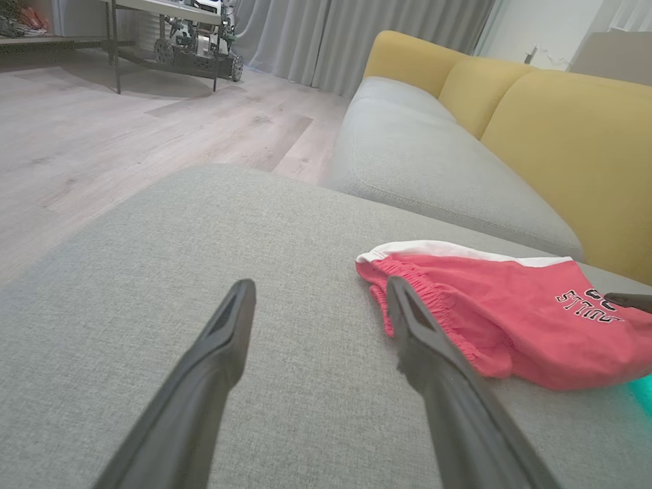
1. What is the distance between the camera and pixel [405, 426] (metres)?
0.221 metres.
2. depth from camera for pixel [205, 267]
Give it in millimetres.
291 millimetres.
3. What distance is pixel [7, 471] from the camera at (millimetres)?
157 millimetres.
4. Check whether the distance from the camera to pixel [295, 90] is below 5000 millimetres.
Yes.
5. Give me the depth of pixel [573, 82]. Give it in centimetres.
97.3 centimetres.
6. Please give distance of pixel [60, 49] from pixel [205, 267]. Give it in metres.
2.661 metres.
